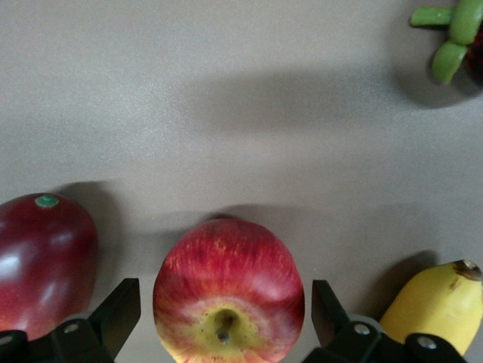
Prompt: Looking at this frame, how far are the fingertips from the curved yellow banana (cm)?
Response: 11.7 cm

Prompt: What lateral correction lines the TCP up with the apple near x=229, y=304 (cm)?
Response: right: 0.4 cm

